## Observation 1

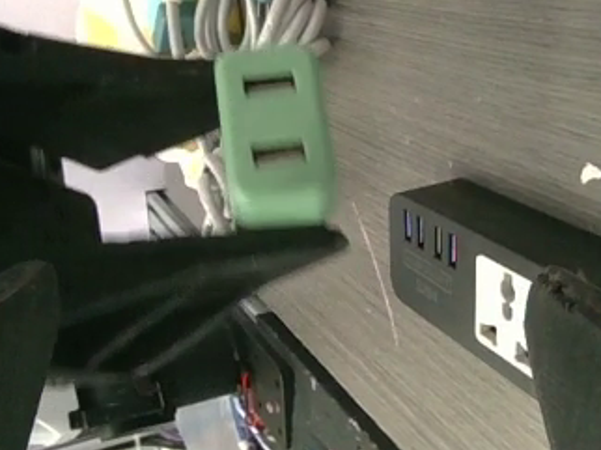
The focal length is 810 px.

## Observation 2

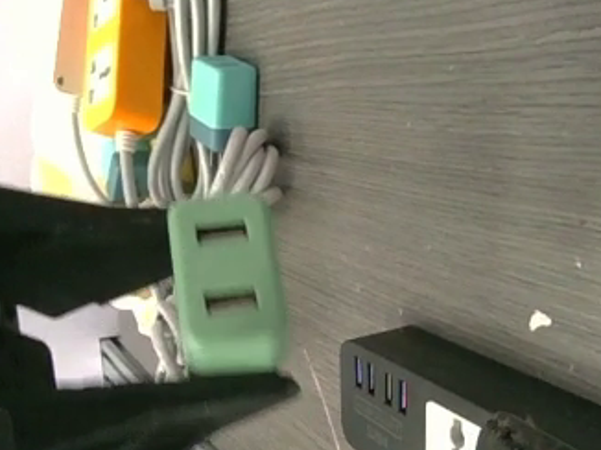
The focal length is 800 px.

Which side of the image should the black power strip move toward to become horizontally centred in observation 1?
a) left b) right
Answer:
a)
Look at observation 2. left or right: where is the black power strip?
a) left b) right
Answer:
b)
